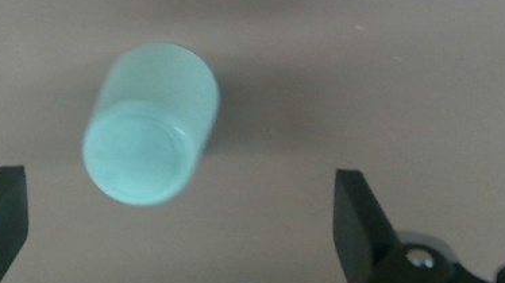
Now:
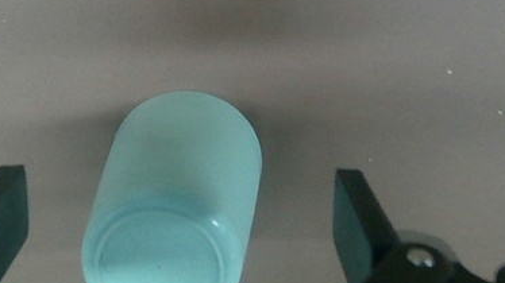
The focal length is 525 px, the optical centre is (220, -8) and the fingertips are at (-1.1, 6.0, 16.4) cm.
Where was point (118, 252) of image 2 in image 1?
[109, 147]
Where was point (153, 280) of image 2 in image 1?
[133, 164]
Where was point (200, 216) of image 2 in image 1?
[166, 122]
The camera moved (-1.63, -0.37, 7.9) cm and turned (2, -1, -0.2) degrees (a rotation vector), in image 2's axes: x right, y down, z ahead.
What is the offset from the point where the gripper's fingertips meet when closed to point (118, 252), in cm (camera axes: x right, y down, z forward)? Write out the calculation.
In image 1: (109, 147)
Lens distortion: small
Without the rotation = (109, 147) rotated by (-2, 1, 0.2) degrees = (117, 166)
Shift in y = 166 - 252 = -86 px
Pixels from centre = 166 - (-8) = 174 px
Depth = (focal length * move down - pixels from centre * move ahead) / shift = (525 * (-0.37) - 174 * 7.9) / (-86) = (-194.25 - 1374.6) / (-86) = -1568.85 / (-86) = 18.2 cm
Right of the camera ~ -3.6 cm
Down from the camera ~ 9.2 cm
Offset = (right, down, depth) - fingertips = (-3.6, 9.2, 18.2) - (-1.1, 6.0, 16.4) = (-2.5, 3.2, 1.8) cm
Is that point where the fingertips would close? no
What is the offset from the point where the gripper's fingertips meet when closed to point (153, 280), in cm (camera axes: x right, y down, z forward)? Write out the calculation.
In image 1: (133, 164)
Lens distortion: small
Without the rotation = (133, 164) rotated by (-2, 1, 0.2) degrees = (141, 184)
Shift in y = 184 - 280 = -96 px
Pixels from centre = 184 - (-8) = 192 px
Depth = (focal length * move down - pixels from centre * move ahead) / shift = (525 * (-0.37) - 192 * 7.9) / (-96) = (-194.25 - 1516.8) / (-96) = -1711.05 / (-96) = 17.8 cm
Right of the camera = (x - centre x) * depth / focal length = (153 - 220) * 17.8 / 525 = -2.3 cm
Down from the camera = (y - centre y) * depth / focal length = (280 - (-8)) * 17.8 / 525 = 9.8 cm
Offset = (right, down, depth) - fingertips = (-2.3, 9.8, 17.8) - (-1.1, 6.0, 16.4) = (-1.2, 3.8, 1.4) cm
Is that point where the fingertips would close? no
